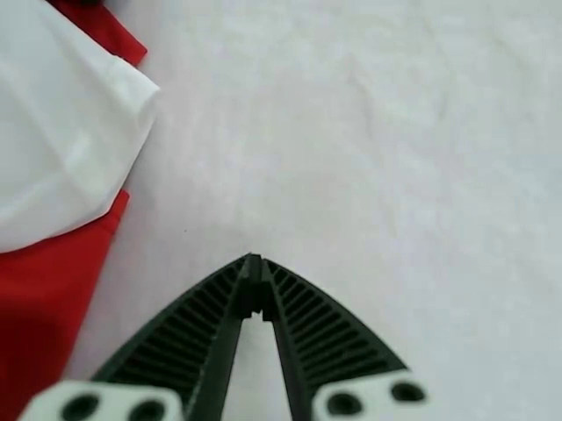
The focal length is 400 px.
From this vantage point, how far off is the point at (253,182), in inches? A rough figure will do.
6
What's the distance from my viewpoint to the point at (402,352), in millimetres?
133
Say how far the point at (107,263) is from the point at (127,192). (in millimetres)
29
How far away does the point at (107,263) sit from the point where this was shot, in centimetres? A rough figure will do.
15
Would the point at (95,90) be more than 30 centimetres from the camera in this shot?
No
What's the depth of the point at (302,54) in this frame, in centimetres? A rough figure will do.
15
